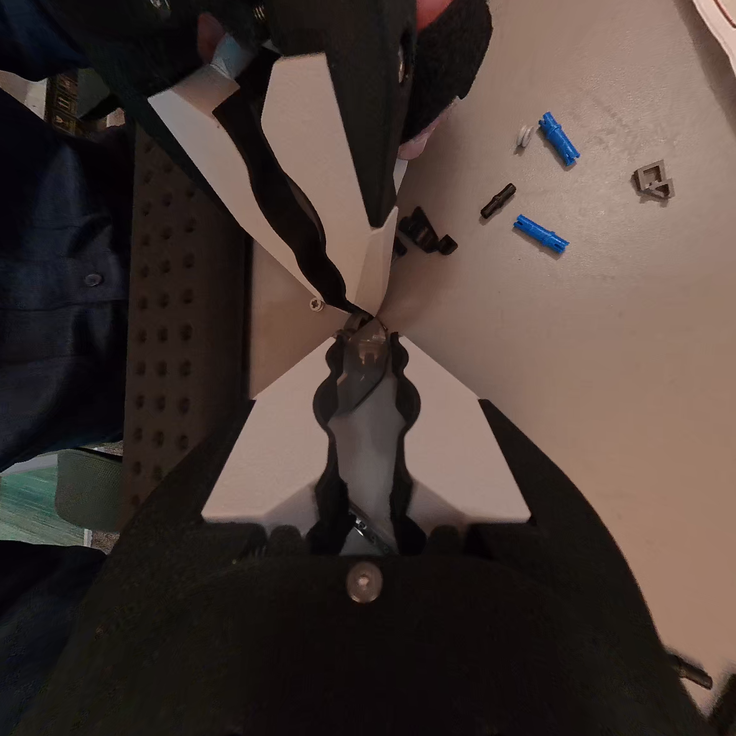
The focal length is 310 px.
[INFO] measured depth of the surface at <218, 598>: 0.047 m.
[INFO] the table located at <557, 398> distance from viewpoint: 0.130 m.
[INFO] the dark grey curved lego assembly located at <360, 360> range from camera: 0.159 m.
